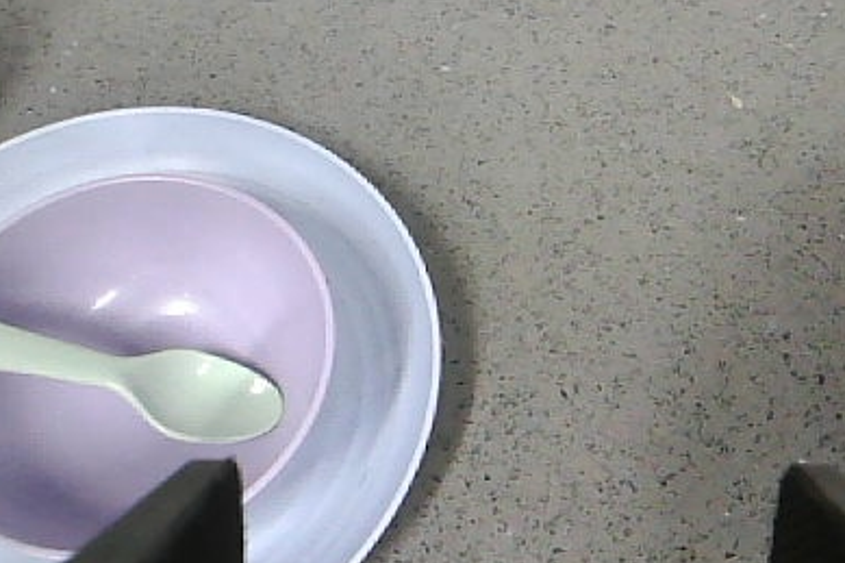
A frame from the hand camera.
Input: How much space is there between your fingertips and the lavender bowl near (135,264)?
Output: Roughly 0.315 meters.
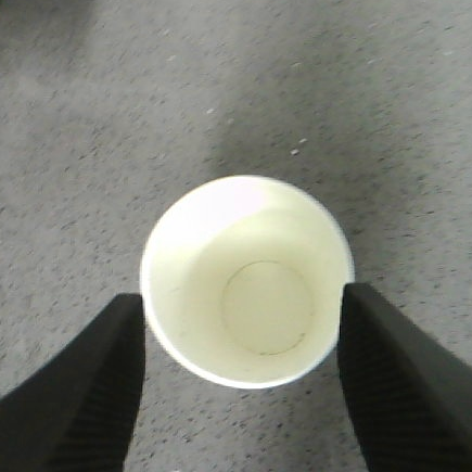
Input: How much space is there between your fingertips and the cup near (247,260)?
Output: Roughly 0.220 meters.
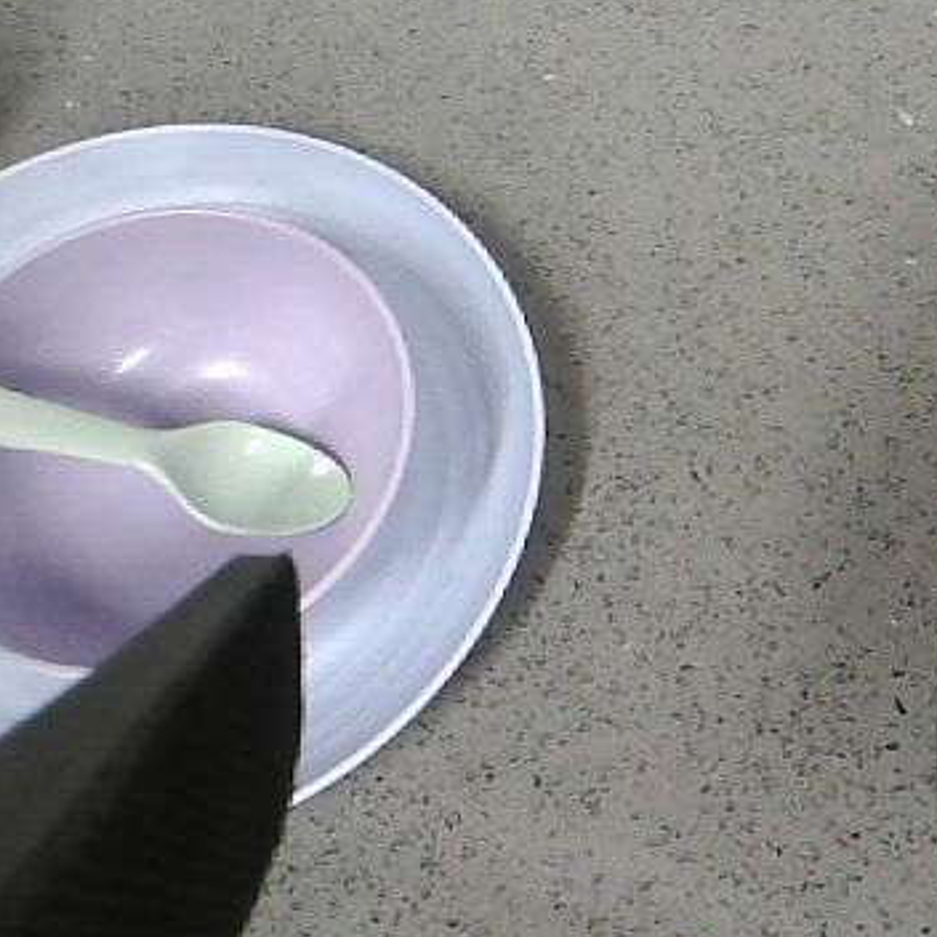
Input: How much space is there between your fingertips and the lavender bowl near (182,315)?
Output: Roughly 0.314 meters.
